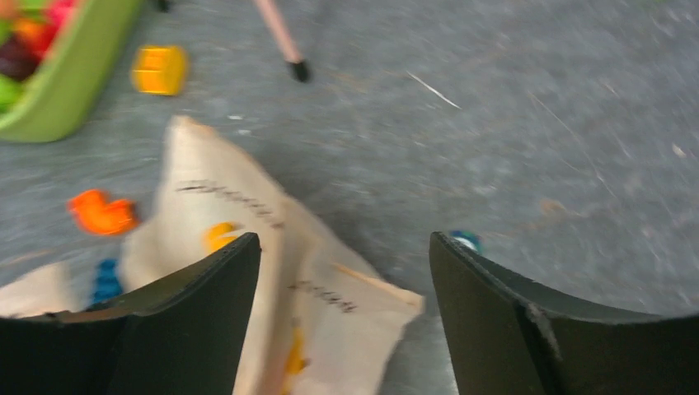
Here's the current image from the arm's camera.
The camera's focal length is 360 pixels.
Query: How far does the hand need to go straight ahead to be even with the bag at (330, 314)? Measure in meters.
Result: 0.021
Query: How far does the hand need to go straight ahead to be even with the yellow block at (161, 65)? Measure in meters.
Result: 0.311
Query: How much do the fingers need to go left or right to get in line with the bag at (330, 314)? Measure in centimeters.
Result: 1.2 to the left
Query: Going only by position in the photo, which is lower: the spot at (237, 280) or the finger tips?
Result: the spot at (237, 280)
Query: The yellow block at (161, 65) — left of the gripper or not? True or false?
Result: true
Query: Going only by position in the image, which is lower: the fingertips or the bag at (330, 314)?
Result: the bag at (330, 314)
